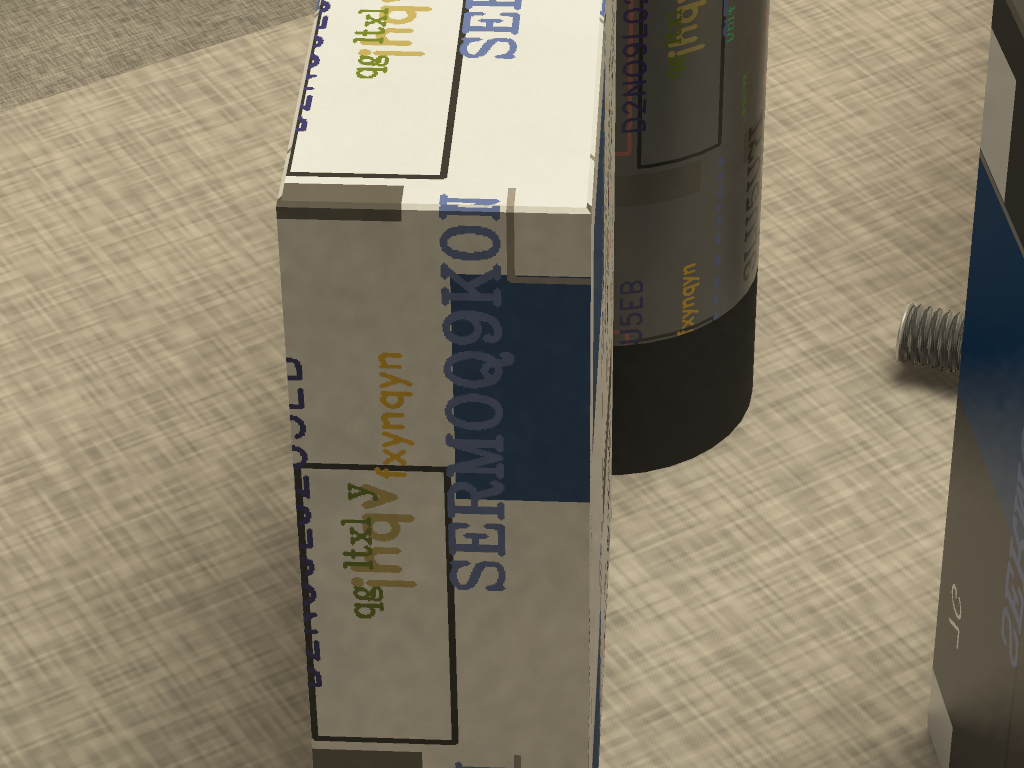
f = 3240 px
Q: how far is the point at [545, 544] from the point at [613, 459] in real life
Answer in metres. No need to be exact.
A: roughly 0.21 m
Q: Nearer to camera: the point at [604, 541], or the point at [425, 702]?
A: the point at [425, 702]
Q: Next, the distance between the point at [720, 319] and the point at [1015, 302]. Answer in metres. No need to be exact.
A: roughly 0.18 m
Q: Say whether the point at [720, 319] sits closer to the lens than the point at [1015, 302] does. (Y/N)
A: N
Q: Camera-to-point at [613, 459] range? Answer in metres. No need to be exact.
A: roughly 0.80 m
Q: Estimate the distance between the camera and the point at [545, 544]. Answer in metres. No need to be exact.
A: roughly 0.59 m
